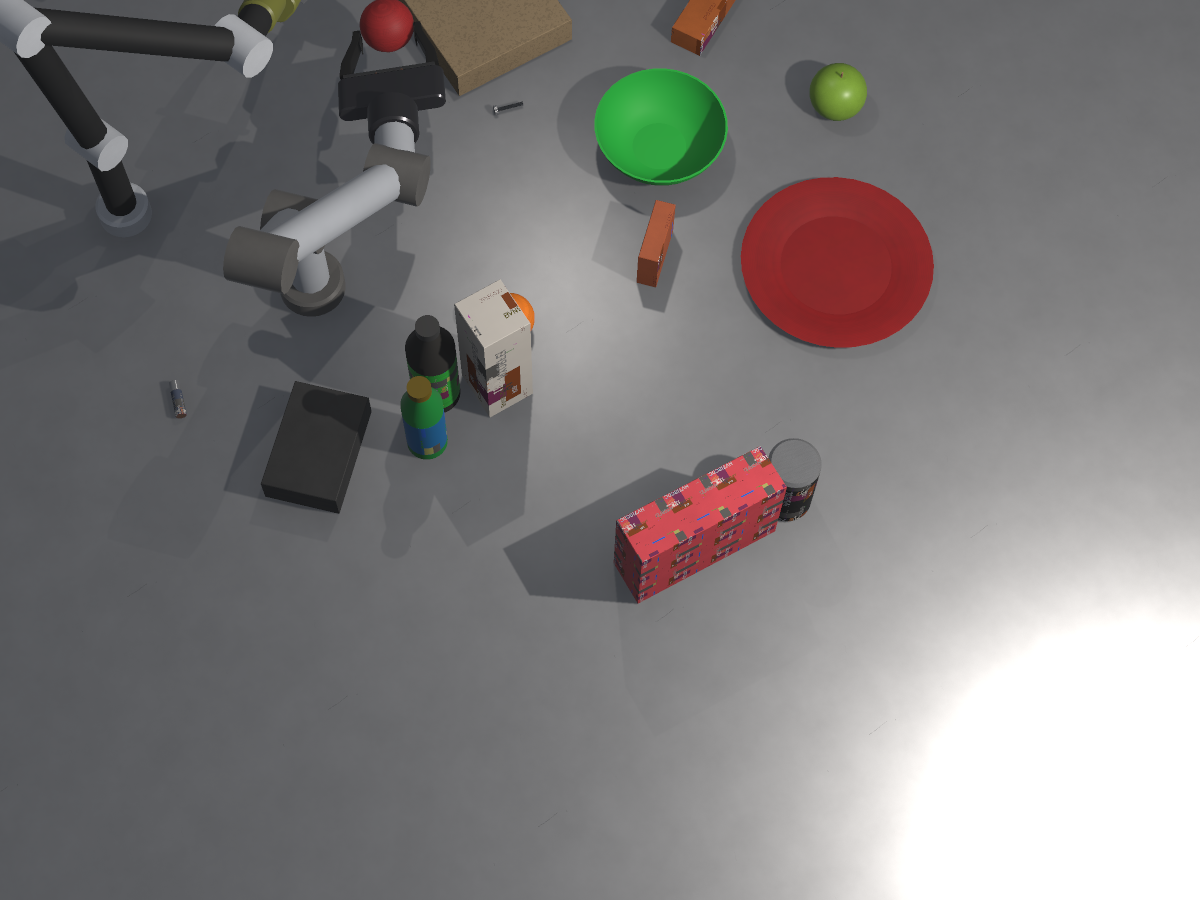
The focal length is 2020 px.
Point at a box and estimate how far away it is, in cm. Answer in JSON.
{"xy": [655, 243], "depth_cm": 264.3}
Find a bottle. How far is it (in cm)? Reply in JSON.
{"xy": [423, 419], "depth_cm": 248.6}
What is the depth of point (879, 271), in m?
2.709
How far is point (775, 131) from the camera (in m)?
2.798
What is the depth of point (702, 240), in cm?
272.9
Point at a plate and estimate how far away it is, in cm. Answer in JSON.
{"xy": [837, 262], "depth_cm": 271.4}
